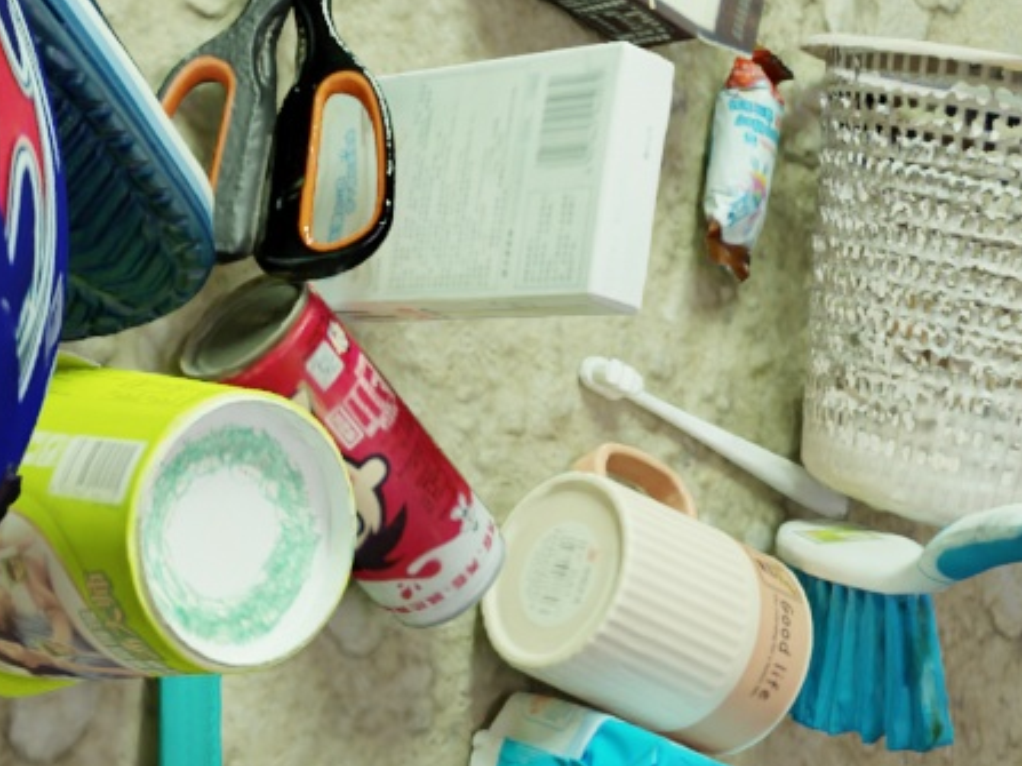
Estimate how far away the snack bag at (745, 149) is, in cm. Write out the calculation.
Opposite edges: (762, 48), (723, 267)
Real size ≈ 9.7 cm
Size in the image = √((762 − 723)² + (267 − 48)²) = 222 px
Focal length ≈ 2100 px
Depth = focal length × real size / size in the image = 2100 × 9.7 / 222 = 91.8 cm
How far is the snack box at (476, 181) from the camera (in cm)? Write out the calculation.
Opposite edges: (317, 284), (644, 284)
Real size ≈ 11.1 cm
Size in the image = 644 − 317 = 327 px
Depth = focal length × real size / size in the image = 2100 × 11.1 / 327 = 71.3 cm
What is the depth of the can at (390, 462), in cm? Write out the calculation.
Opposite edges: (220, 298), (476, 605)
Real size ≈ 14.0 cm
Size in the image = √((476 − 220)² + (605 − 298)²) = 400 px
Depth = focal length × real size / size in the image = 2100 × 14.0 / 400 = 73.5 cm
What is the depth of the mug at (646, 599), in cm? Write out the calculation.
Opposite edges: (504, 522), (809, 666)
Real size ≈ 13.2 cm
Size in the image = √((809 − 504)² + (666 − 522)²) = 337 px
Depth = focal length × real size / size in the image = 2100 × 13.2 / 337 = 82.3 cm
